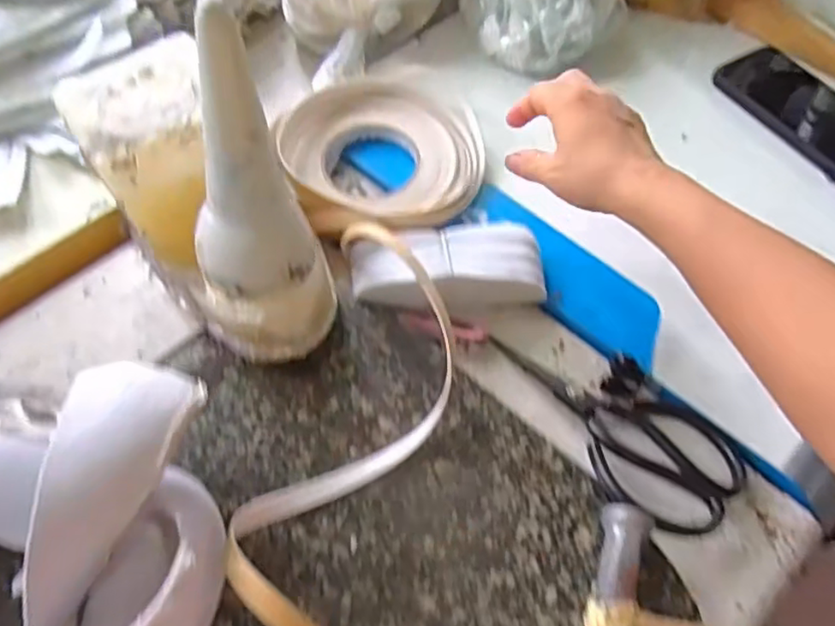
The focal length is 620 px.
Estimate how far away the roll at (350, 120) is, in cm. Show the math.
Edges: (277, 154), (485, 154)
Physical span ~ 17.1 cm
Apparent span = 485 - 277 = 208 px
Distance from the camera = focal length * physical span / apparent span = 620 * 17.1 / 208 = 51.0 cm
